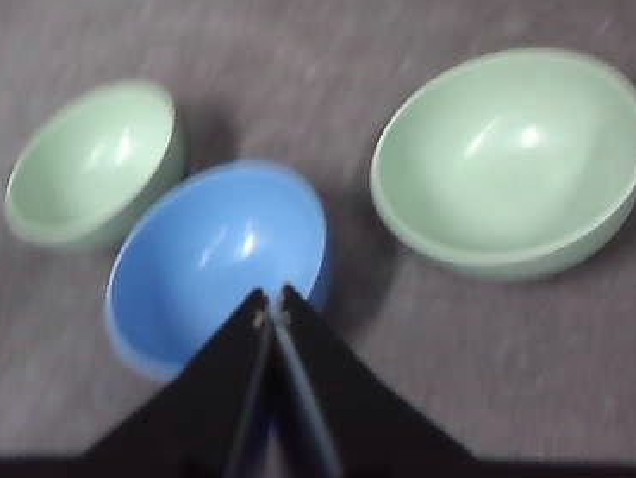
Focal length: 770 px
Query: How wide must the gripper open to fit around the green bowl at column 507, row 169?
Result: 0.128 meters
